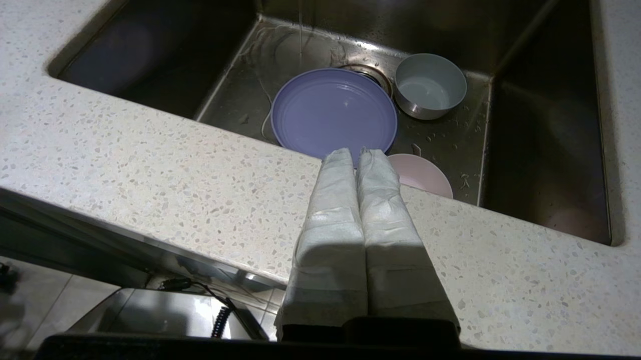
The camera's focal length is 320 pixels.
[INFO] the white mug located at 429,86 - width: 0.119 m
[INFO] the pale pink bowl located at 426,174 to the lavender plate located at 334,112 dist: 0.178 m
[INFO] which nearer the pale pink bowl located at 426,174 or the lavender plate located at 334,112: the pale pink bowl
